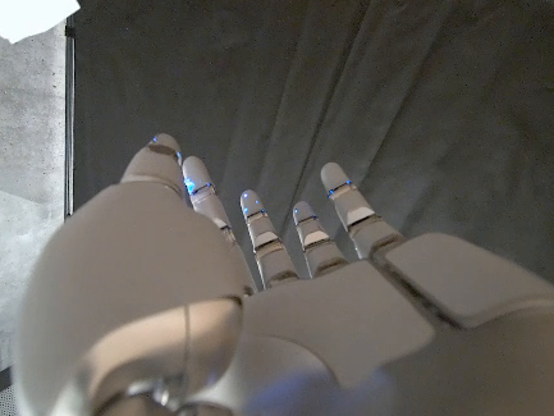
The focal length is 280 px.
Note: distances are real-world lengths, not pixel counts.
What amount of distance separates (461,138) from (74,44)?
37.85 inches

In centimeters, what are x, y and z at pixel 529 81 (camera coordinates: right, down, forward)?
(31.2, -14.6, 40.4)

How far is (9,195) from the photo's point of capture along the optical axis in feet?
2.617

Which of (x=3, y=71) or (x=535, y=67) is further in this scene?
(x=3, y=71)

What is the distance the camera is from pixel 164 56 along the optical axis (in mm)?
638

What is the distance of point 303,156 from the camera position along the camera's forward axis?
0.536 metres

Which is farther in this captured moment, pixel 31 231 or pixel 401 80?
pixel 31 231

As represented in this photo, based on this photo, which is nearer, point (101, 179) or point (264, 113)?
point (264, 113)

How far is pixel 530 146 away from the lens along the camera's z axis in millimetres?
411

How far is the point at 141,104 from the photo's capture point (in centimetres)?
69.0

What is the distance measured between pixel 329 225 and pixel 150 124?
1.618 feet

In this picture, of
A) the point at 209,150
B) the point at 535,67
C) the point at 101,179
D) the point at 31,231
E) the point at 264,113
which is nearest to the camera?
the point at 535,67

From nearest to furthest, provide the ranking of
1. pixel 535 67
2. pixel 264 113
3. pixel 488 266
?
1. pixel 488 266
2. pixel 535 67
3. pixel 264 113

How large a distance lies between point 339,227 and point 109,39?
2.372 ft

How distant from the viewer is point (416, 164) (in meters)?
0.465

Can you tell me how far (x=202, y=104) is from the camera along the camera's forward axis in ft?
2.007

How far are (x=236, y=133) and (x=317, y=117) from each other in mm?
172

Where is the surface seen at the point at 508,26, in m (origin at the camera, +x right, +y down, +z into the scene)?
(0.289, -0.211, 0.406)

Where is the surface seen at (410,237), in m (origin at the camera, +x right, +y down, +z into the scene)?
(0.206, 0.043, 0.480)

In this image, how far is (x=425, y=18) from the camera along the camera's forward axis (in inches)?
17.29

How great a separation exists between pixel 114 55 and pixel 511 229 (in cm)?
88.1

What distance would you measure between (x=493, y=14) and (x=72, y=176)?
42.48 inches

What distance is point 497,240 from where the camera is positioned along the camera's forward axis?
1.425 ft
